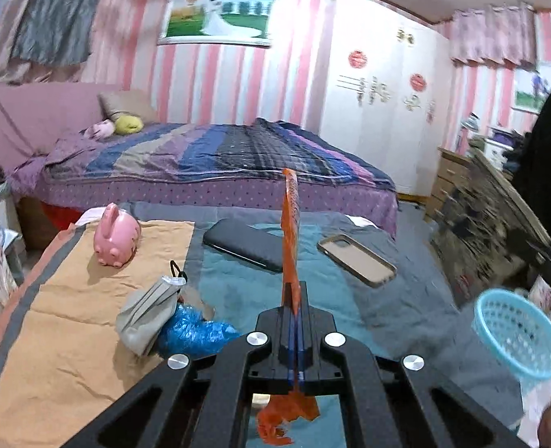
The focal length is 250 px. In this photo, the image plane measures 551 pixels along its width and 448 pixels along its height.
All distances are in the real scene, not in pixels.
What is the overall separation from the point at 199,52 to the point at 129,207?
8.590 feet

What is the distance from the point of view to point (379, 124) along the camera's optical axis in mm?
2249

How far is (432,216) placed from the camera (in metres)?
2.04

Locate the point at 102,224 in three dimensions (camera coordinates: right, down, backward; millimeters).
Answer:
(-257, -1, -310)

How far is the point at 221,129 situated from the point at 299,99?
3.808 ft

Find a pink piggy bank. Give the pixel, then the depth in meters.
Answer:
[116,236], 0.324 meters

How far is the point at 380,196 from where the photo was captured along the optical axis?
1.04 m

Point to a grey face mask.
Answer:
(150, 315)

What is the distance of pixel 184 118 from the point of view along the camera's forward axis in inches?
101.25

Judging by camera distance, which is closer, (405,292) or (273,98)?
(405,292)

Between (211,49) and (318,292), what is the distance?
289.6 cm

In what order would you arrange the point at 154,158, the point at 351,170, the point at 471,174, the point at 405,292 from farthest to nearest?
the point at 351,170 → the point at 154,158 → the point at 405,292 → the point at 471,174

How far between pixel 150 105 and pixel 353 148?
2277 mm

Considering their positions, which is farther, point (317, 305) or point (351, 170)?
point (351, 170)

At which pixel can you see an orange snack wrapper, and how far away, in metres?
[289, 229], 0.116 metres

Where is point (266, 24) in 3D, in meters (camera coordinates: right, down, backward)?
(-0.148, -2.237, -2.169)

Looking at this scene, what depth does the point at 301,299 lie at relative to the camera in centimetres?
10.6

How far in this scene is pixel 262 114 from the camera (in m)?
2.67

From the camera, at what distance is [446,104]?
2.18m

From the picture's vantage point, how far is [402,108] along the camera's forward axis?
2187 mm
